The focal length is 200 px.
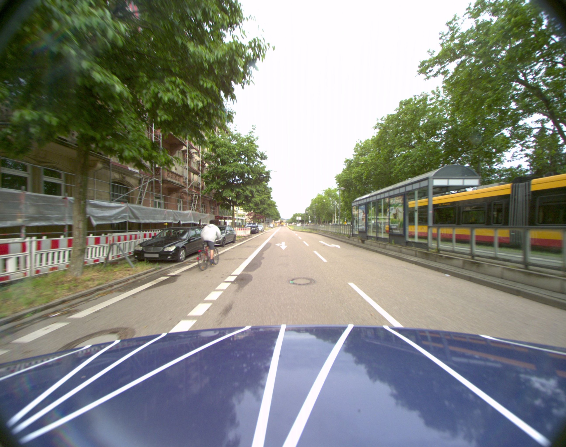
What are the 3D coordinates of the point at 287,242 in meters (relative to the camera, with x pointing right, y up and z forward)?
(0.29, -1.45, 17.63)

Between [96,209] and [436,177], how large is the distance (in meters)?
12.9

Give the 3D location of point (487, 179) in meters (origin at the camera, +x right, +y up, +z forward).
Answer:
(25.44, 5.82, 24.91)

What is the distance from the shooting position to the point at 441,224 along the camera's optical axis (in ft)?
45.5

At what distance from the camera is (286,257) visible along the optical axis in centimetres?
999

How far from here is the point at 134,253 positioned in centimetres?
778

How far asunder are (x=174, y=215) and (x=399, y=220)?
43.9ft

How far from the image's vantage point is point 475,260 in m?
5.50

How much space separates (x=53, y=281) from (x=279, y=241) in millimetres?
14367

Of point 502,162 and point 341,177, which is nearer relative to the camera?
point 502,162

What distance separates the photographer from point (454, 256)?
247 inches

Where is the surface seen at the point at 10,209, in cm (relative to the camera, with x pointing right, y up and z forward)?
(-735, 44, 534)

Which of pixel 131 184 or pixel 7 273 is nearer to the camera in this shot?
pixel 7 273

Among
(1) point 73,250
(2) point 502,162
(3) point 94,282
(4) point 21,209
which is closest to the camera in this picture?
(1) point 73,250

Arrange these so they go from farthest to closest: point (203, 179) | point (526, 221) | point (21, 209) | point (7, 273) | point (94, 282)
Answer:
1. point (203, 179)
2. point (526, 221)
3. point (7, 273)
4. point (21, 209)
5. point (94, 282)

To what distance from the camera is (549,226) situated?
8229 mm

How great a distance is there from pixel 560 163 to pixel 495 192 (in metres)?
27.6

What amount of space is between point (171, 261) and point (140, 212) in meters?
4.40

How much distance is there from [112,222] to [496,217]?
1846 centimetres

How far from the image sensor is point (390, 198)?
9780mm

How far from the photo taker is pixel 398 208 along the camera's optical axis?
30.0ft

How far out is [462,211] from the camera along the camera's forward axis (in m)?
12.3

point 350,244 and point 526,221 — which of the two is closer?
point 526,221
